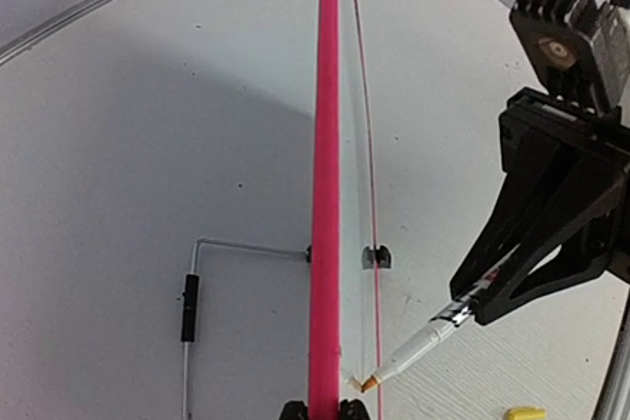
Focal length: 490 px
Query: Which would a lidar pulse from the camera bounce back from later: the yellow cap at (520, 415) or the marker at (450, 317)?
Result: the yellow cap
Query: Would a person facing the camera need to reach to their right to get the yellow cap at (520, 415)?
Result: no
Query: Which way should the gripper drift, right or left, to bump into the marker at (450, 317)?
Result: right
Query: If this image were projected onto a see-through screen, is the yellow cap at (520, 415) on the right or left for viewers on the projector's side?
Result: right
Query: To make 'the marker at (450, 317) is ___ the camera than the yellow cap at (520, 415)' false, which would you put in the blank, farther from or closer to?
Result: farther from
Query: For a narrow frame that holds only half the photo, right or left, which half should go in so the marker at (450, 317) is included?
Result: right
